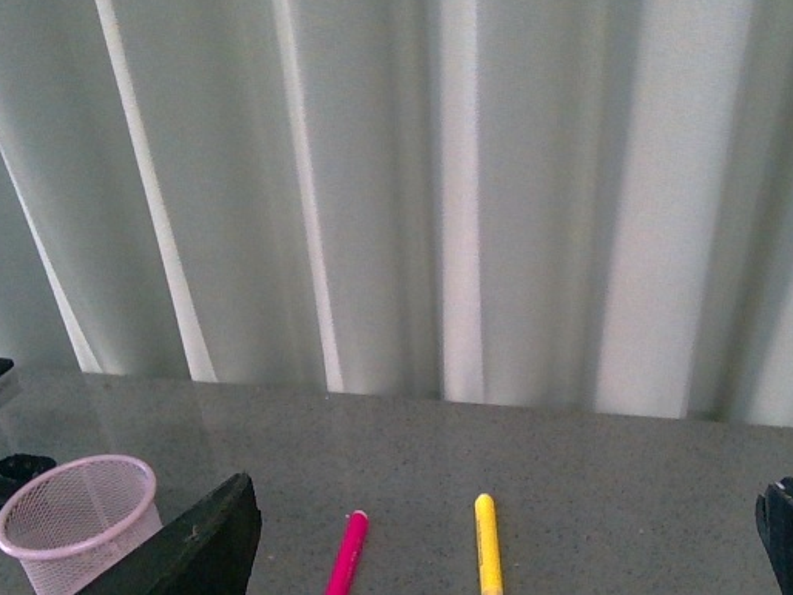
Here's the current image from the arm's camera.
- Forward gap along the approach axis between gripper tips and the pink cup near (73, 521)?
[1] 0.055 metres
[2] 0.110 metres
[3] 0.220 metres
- [3] 0.220 metres
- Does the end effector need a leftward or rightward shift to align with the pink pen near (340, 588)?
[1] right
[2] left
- [2] left
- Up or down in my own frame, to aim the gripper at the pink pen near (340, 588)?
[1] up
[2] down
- [2] down
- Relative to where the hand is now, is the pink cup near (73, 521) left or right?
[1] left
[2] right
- [1] left
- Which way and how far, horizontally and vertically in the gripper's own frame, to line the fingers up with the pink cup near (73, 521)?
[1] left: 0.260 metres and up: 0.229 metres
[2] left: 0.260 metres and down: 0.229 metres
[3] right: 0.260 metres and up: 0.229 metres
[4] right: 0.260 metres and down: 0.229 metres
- [2] left: 0.260 metres and down: 0.229 metres
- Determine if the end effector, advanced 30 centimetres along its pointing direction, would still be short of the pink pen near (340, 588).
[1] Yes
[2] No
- [2] No
